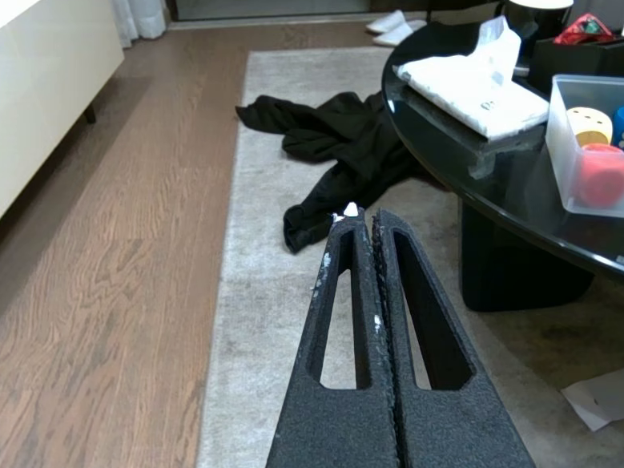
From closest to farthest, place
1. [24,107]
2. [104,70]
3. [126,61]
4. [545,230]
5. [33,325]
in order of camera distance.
[545,230]
[33,325]
[24,107]
[104,70]
[126,61]

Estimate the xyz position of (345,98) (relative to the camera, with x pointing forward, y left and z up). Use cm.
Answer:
(154.3, -9.7, 39.6)

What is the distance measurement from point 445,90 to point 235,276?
1.884ft

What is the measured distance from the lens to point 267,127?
154.7cm

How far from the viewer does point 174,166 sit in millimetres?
1409

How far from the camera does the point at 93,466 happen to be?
77.5 cm

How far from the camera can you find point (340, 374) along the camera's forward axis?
0.854 metres

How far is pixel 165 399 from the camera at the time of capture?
0.856 meters

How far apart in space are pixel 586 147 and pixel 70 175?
1.257 meters

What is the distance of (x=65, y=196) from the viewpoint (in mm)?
1311

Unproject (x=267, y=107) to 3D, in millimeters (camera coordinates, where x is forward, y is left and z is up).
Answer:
(1582, 133, 376)

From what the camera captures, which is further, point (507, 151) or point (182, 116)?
point (182, 116)

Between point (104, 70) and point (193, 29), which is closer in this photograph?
point (104, 70)

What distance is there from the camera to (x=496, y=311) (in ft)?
3.142

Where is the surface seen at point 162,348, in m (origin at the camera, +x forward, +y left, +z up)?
(0.939, 0.269, -0.205)

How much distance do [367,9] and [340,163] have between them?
4.300 feet

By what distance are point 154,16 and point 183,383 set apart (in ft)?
5.783

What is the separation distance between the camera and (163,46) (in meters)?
2.102

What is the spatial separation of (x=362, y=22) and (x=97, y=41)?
1.148 meters

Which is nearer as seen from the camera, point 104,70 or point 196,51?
point 104,70

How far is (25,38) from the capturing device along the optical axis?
3.841 ft

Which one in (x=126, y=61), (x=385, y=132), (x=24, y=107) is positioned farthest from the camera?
(x=126, y=61)

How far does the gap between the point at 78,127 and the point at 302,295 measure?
3.277 ft
